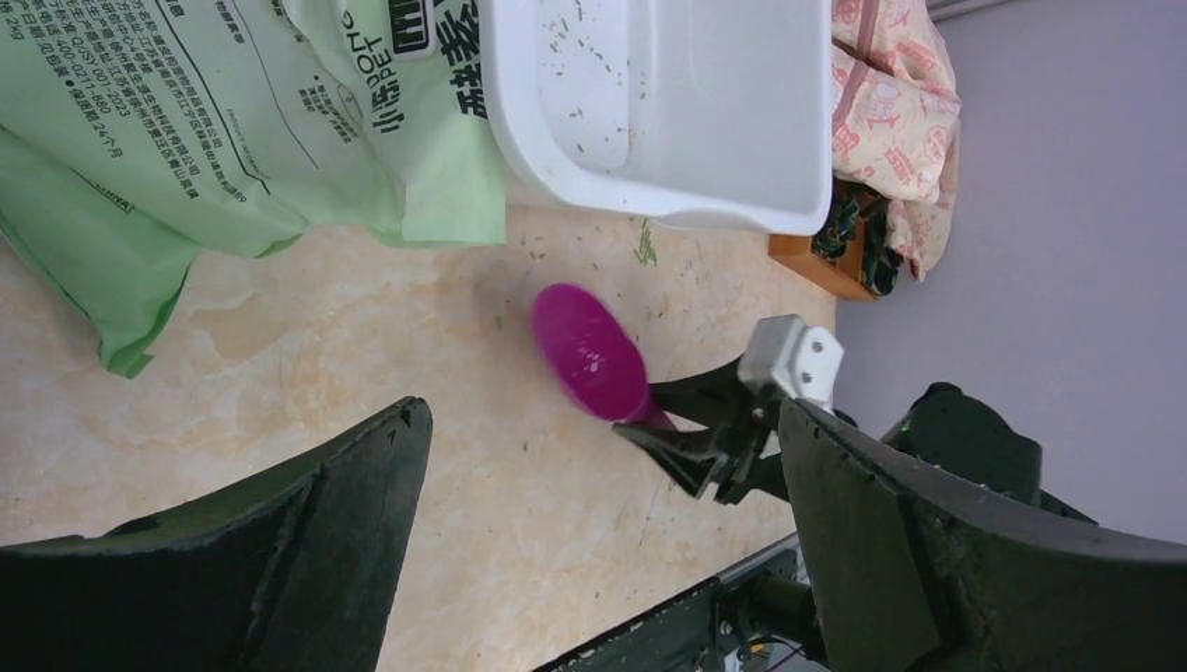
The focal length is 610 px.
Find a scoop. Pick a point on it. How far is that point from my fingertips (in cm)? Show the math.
Where the fingertips would meet: pixel (603, 415), depth ≈ 14.9 cm
Scoop: pixel (588, 353), depth ≈ 37.5 cm
Ahead = object depth - fingertip depth = 37.5 - 14.9 = 22.6 cm
Right of the fingertips ≈ -0.9 cm
Down from the fingertips ≈ -0.9 cm
Straight-line distance = √(ahead² + right² + down²) = √(22.6² + (-0.9)² + (-0.9)²) = 22.6 cm
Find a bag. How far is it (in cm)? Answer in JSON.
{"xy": [210, 126], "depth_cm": 20.9}
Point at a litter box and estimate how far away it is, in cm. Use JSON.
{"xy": [700, 98], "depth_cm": 49.7}
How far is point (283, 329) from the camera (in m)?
0.302
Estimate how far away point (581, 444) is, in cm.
47.1
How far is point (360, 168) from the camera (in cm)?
24.2
